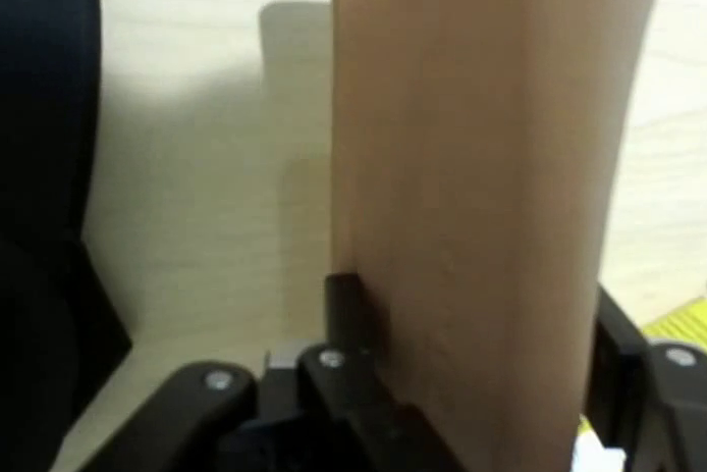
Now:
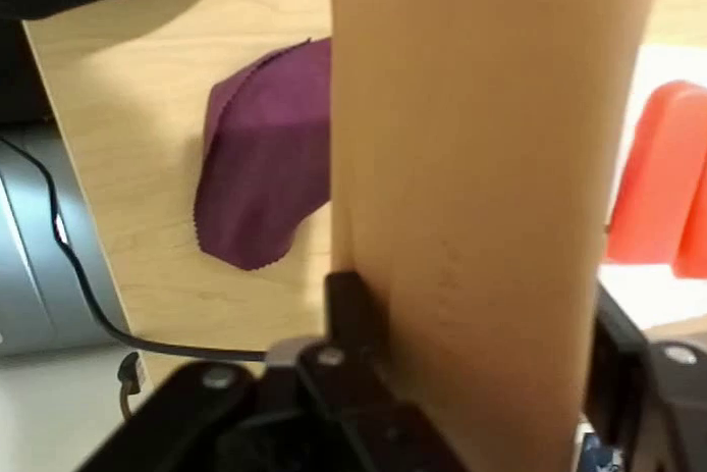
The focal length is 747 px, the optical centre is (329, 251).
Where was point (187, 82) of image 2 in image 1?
out of view
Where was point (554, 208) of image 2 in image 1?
moved
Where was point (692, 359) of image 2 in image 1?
on the gripper
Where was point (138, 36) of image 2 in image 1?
out of view
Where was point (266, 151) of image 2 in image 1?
out of view
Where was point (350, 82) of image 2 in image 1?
moved
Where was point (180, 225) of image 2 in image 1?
out of view
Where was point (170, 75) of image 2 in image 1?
out of view
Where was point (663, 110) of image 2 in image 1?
out of view
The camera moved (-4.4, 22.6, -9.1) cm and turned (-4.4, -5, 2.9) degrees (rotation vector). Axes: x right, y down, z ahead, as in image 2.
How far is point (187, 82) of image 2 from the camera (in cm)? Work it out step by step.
In image 1: out of view, so can't triangulate
Depth by eye ≈ 38.7 cm
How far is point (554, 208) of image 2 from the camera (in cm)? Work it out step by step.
In image 1: it moved, so can't triangulate
Depth by eye ≈ 12.0 cm
